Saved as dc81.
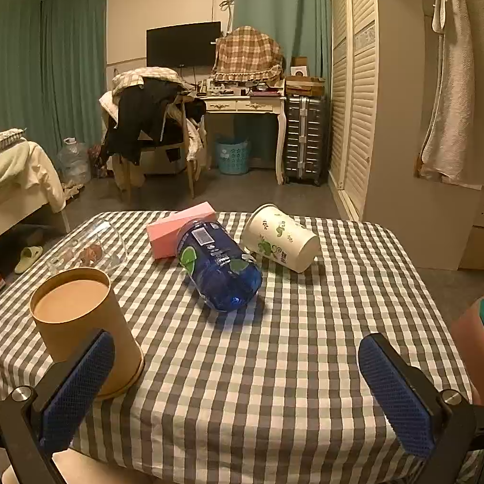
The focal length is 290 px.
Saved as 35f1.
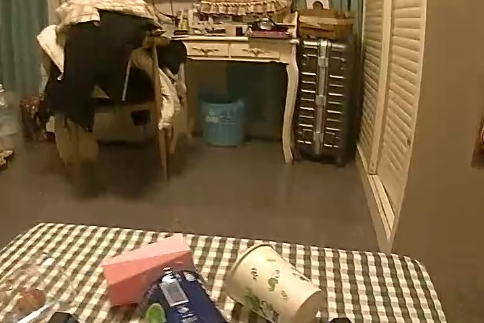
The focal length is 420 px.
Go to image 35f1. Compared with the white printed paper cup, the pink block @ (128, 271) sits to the left in the photo.
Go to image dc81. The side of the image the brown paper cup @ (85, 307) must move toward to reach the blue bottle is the right.
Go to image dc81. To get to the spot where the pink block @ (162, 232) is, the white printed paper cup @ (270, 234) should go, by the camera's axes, 13.9 centimetres to the left, 0.4 centimetres up and 2.0 centimetres forward.
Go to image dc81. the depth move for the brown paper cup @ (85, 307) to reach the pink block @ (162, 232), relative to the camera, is farther
